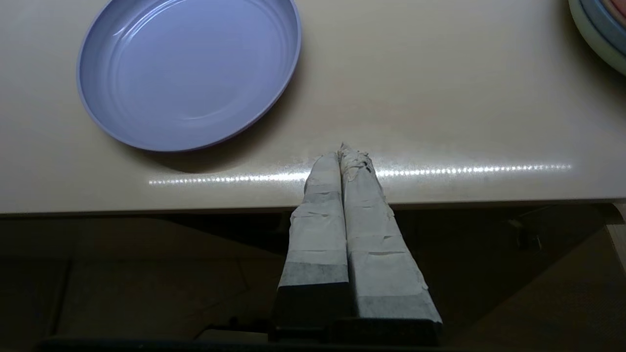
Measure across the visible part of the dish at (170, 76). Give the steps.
Physical size ≈ 18.4 cm
Edges: (76, 76), (292, 76)
Apparent size = 292 - 76 = 216 px
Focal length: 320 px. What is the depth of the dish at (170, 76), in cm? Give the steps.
Depth = focal length * physical size / apparent size = 320 * 18.4 / 216 = 27.3 cm
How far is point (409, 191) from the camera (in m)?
0.240
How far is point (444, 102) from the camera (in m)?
0.259
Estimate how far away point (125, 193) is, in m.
0.258
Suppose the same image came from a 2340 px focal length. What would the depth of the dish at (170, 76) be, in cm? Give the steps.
Depth = focal length * physical size / apparent size = 2340 * 18.4 / 216 = 199.3 cm
